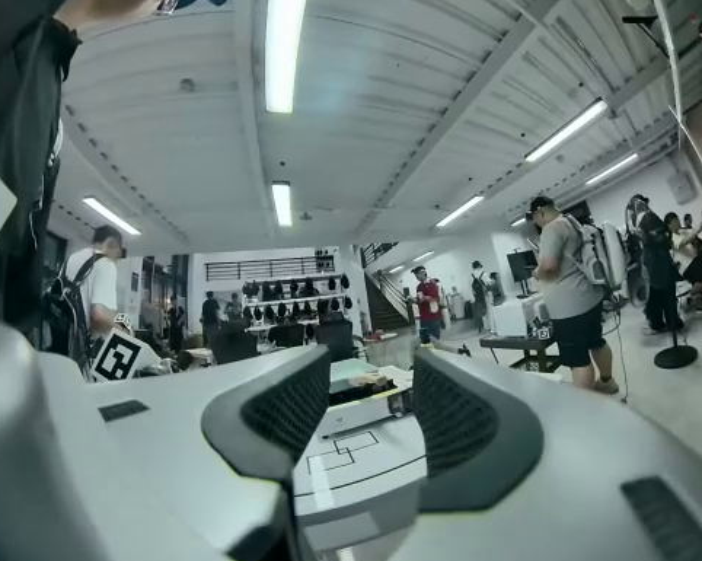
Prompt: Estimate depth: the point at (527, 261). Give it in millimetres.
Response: ~4122 mm

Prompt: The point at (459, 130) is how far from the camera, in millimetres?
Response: ~1987 mm

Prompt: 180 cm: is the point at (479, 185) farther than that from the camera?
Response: Yes

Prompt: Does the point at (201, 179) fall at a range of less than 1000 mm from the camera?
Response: No

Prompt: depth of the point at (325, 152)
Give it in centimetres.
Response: ~228.8 cm

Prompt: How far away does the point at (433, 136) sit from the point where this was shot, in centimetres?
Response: ~200.6 cm

